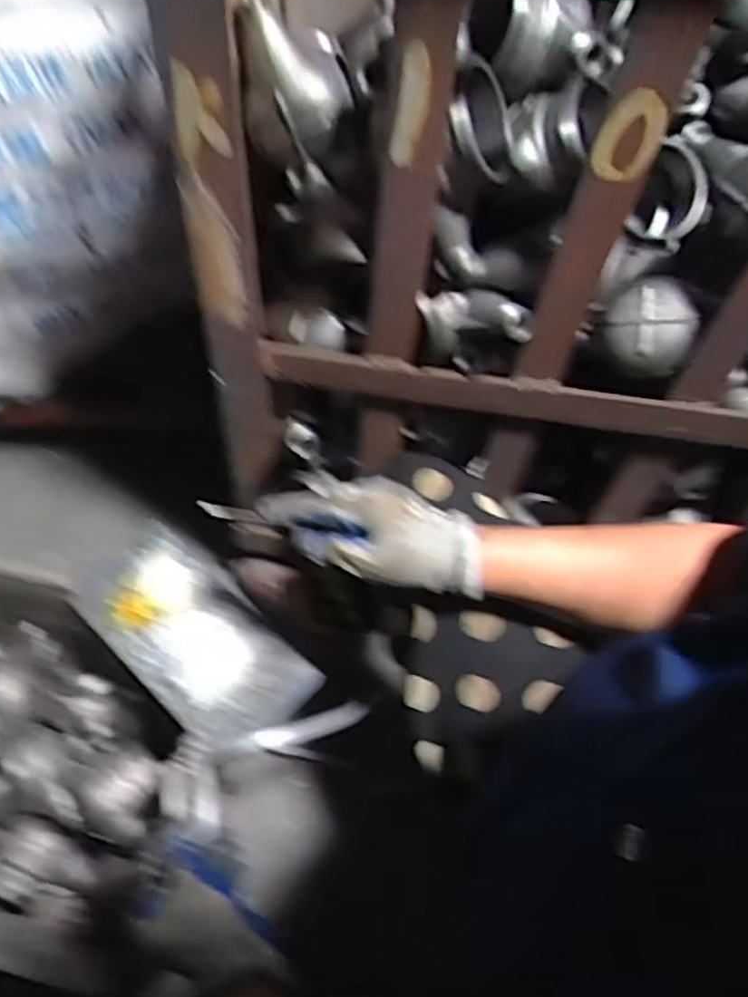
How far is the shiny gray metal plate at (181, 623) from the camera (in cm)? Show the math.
Edges: (120, 555), (277, 725)
Physical span: about 22.6 cm
Span in the image = sqrt((277 - 120)^2 + (725 - 555)^2) = 231 px
Focal length: about 720 px
Distance from the camera = focal length * physical span / span in the image = 720 * 22.6 / 231 = 70.4 cm
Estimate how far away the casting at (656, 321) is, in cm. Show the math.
Edges: (651, 276), (651, 379)
Physical span: about 8.4 cm
Span in the image = 379 - 276 = 103 px
Distance from the camera = focal length * physical span / span in the image = 720 * 8.4 / 103 = 58.7 cm
